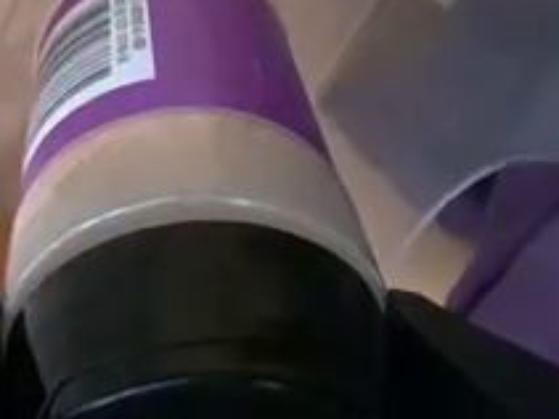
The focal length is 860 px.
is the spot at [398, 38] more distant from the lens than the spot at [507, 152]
yep
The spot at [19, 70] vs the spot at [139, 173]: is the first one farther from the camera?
yep
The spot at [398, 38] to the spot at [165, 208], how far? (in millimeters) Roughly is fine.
~115 mm
